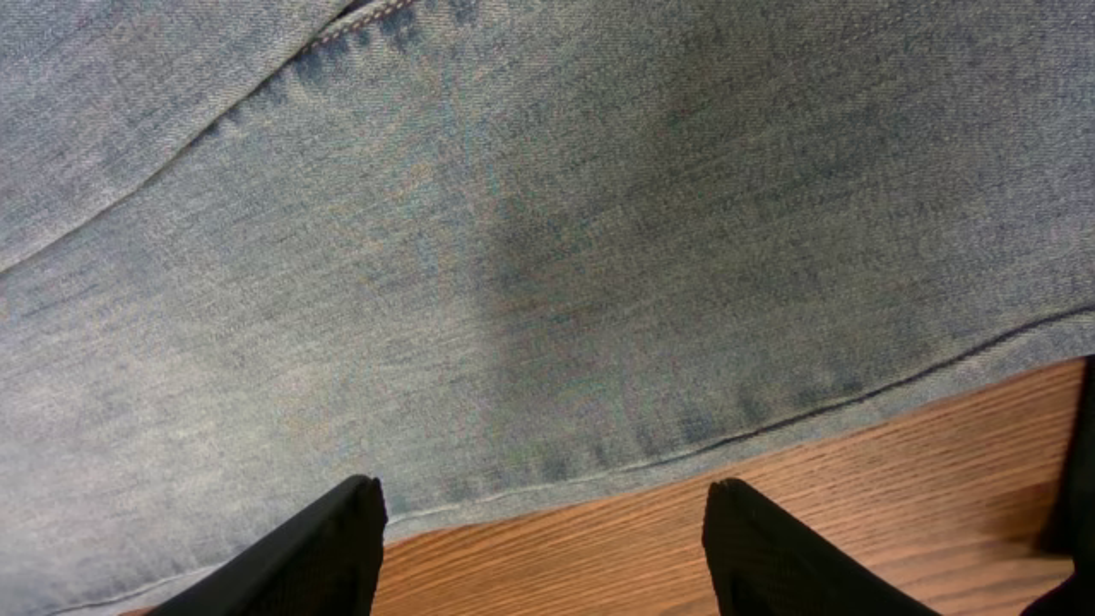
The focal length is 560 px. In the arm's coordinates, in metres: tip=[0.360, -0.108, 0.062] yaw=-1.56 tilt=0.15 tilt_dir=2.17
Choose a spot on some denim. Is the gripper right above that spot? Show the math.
Denim: pixel (541, 254)
Going straight down, the gripper lands at: (573, 312)
Error right in the image ≈ -0.009 m
Error up in the image ≈ 0.017 m
Image right, in the arm's axes = (cos(yaw), sin(yaw)) = (cos(-1.56), sin(-1.56)) = (0.011, -1.000)
Image up, in the arm's axes = (-sin(yaw), cos(yaw)) = (1.000, 0.011)
Move = error right × image right + error up × image up = -0.009 × (0.011, -1.000) + 0.017 × (1.000, 0.011) = (0.017, 0.009) m
New position = tip + move = (0.360, -0.108) + (0.017, 0.009) = (0.377, -0.099) m
Length of the move = √(0.017² + 0.009²) = 0.019 m
Lined up (within 0.02 m)? 0.019 < 0.02, so yes
